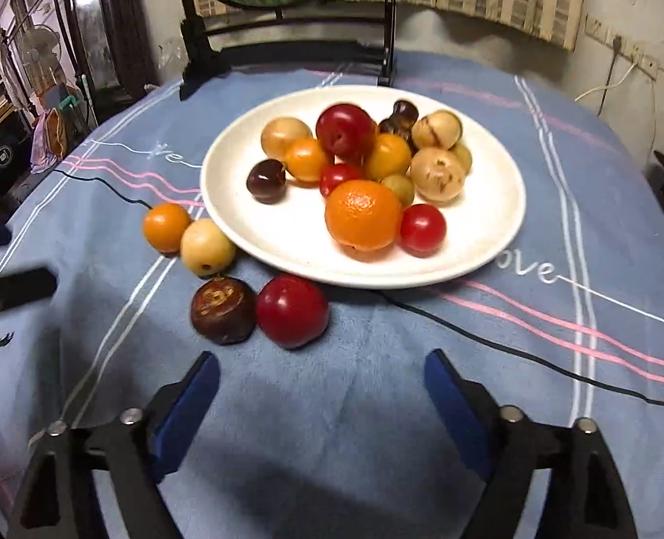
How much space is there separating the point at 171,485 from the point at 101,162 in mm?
391

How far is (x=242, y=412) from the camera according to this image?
0.140 m

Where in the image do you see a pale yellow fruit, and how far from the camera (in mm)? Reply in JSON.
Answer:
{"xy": [207, 247], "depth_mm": 172}

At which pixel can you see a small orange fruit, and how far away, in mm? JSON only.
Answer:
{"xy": [166, 227], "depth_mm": 186}

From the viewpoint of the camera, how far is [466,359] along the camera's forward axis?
14.8 centimetres

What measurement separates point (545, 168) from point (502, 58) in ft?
2.743

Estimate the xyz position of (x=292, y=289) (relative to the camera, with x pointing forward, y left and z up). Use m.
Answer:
(0.145, 0.020, -0.010)

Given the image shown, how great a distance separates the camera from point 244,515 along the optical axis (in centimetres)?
10.5

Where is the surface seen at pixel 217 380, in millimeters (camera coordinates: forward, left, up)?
(107, 45, -44)

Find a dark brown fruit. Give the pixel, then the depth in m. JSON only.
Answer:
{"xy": [223, 310], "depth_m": 0.152}

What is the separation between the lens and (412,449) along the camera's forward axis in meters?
0.124

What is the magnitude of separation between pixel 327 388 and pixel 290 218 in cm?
11.9

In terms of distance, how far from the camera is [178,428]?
0.229ft

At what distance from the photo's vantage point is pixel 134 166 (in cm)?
28.1

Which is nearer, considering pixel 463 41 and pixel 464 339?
pixel 464 339

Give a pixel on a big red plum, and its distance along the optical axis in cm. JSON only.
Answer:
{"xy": [345, 128], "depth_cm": 18.0}

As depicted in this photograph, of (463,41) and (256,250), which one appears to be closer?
(256,250)

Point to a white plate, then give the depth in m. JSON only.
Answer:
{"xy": [497, 229], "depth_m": 0.176}

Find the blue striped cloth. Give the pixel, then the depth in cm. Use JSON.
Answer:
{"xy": [375, 360], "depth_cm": 15.2}

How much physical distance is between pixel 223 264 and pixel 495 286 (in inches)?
6.93

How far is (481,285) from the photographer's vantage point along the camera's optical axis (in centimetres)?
17.3

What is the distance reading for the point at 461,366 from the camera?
0.145 metres

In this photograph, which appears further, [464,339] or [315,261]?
[315,261]
